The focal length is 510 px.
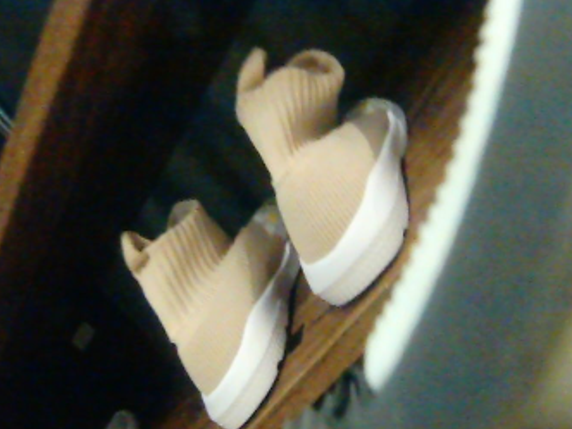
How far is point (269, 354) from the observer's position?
0.181 metres

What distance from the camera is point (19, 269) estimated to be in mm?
223

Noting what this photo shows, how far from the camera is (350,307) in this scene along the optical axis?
16.9 centimetres

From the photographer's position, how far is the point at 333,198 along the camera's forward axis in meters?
0.163

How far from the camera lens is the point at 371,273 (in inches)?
6.46

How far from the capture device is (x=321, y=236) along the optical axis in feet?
0.541

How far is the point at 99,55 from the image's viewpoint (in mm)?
172

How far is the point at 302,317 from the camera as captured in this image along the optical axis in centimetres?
19.0
